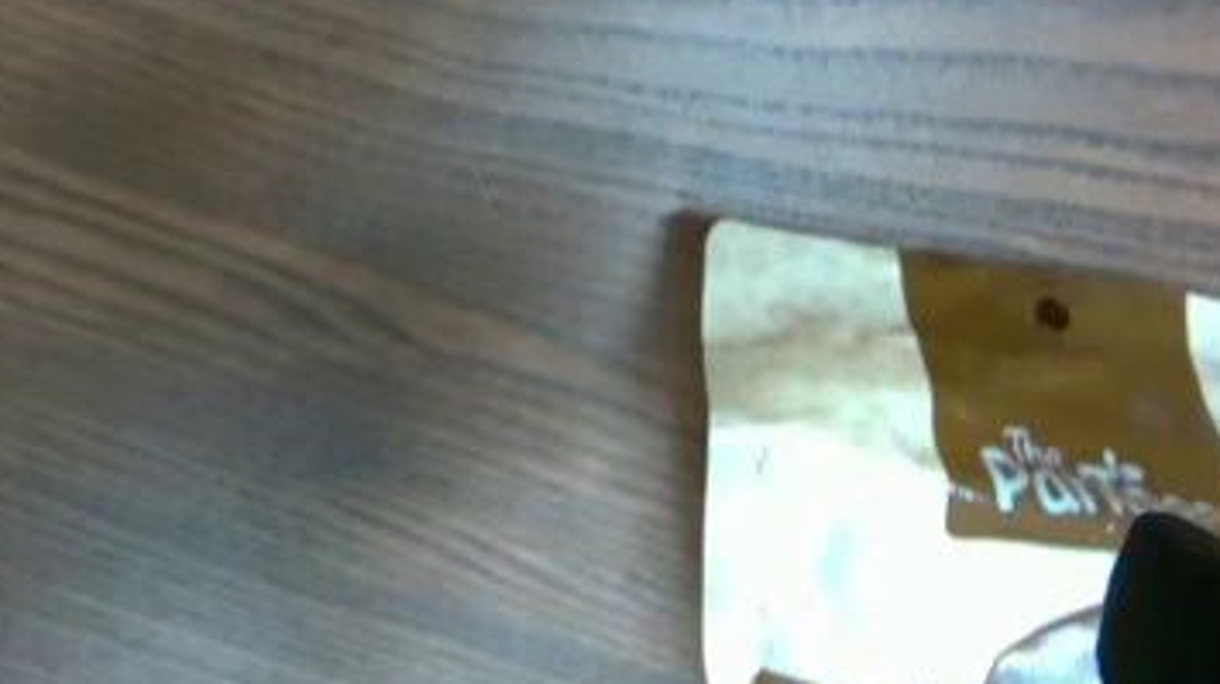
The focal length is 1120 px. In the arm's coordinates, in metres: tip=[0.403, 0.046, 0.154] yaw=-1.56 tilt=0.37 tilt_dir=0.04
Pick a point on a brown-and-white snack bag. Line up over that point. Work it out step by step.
Brown-and-white snack bag: at (974, 407)
Going straight down, the gripper lands at: (451, 273)
Error right in the picture: about 0.114 m
Error up in the picture: about -0.025 m
Picture right, in the arm's axes = (cos(yaw), sin(yaw)) = (cos(-1.56), sin(-1.56)) = (0.011, -1.000)
Picture up, in the arm's axes = (-sin(yaw), cos(yaw)) = (1.000, 0.011)
Move = error right * picture right + error up * picture up = 0.114 * (0.011, -1.000) + (-0.025) * (1.000, 0.011) = (-0.024, -0.114) m
New position = tip + move = (0.403, 0.046) + (-0.024, -0.114) = (0.379, -0.068) m
Length of the move = sqrt((-0.024)^2 + (-0.114)^2) = 0.116 m
Lined up before moving (within 0.02 m)? 0.116 >= 0.02, so no
